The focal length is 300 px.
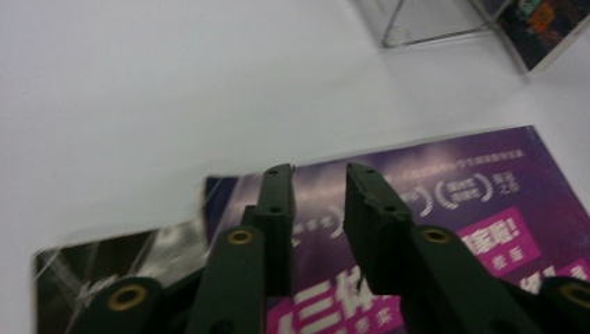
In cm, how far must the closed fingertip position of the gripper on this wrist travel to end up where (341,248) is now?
3.3

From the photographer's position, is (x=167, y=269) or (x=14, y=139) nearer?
(x=167, y=269)

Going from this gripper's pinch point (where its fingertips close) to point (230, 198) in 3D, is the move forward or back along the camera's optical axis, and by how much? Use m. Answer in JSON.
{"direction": "forward", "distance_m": 0.023}

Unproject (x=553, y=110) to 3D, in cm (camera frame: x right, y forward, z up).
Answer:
(16.4, 18.8, 3.5)

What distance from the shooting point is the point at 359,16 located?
0.689 ft

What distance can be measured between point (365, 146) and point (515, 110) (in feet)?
0.338

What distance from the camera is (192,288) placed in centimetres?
6.6

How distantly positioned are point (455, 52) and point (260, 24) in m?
0.132

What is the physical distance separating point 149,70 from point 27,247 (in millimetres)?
107

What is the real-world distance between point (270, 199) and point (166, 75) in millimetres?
130

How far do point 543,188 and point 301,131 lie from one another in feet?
0.413

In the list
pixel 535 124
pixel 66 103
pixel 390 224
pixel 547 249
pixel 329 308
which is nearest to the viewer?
pixel 390 224

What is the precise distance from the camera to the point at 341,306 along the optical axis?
11.7 cm

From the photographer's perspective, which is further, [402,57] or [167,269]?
[402,57]

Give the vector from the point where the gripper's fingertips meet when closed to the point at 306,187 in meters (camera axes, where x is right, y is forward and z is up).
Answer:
(-0.004, 0.027, -0.003)

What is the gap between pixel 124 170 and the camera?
0.486ft

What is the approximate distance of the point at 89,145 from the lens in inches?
5.99

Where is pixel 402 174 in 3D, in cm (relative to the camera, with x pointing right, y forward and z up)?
(5.4, 14.8, -0.4)

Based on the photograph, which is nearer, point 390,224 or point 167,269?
point 390,224

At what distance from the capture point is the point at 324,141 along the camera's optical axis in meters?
0.164

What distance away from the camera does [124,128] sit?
0.158 meters

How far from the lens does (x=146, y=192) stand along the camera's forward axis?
0.144 m

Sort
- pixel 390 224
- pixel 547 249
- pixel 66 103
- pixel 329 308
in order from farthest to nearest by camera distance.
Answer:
pixel 66 103 → pixel 547 249 → pixel 329 308 → pixel 390 224

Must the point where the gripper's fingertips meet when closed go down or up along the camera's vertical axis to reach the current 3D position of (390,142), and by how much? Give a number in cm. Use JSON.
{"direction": "up", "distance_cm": 2.0}

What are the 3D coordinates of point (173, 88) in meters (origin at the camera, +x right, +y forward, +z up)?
(-0.068, 0.171, 0.045)

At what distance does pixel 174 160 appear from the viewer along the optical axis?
15.2 cm

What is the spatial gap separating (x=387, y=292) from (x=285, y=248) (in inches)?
1.13
